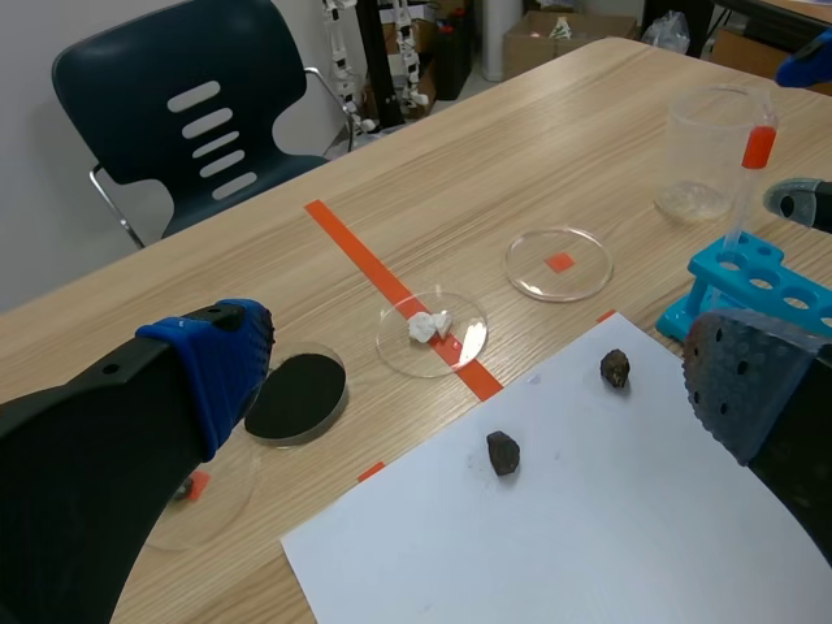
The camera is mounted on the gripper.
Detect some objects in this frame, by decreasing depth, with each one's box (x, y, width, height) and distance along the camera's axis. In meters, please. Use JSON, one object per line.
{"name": "cardboard box", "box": [363, 61, 74, 59], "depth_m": 2.080}
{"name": "cardboard box", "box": [382, 20, 56, 35], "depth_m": 2.063}
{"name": "cardboard box", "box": [503, 12, 135, 69], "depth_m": 2.023}
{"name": "dark green chair", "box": [52, 0, 302, 248], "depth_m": 0.975}
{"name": "cardboard box", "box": [711, 29, 121, 66], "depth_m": 0.844}
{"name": "clear beaker", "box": [655, 84, 116, 136], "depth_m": 0.400}
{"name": "black round disc", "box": [244, 354, 103, 92], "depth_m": 0.384}
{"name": "dark brown rock", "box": [601, 350, 29, 39], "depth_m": 0.350}
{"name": "blue test tube rack", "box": [656, 233, 176, 108], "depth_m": 0.323}
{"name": "dark brown rock", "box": [486, 430, 34, 47], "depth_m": 0.320}
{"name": "white paper sheet", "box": [282, 316, 550, 308], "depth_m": 0.316}
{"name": "test tube", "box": [711, 104, 66, 204], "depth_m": 0.278}

